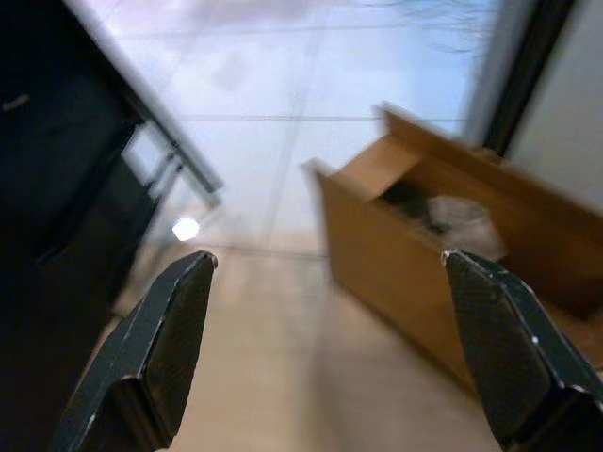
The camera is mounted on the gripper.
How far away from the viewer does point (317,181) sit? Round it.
57 cm

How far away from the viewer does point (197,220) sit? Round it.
101 cm

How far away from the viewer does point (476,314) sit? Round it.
9 cm

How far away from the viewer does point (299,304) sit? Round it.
85 cm

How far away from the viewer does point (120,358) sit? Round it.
7 cm

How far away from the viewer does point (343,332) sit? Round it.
81 cm

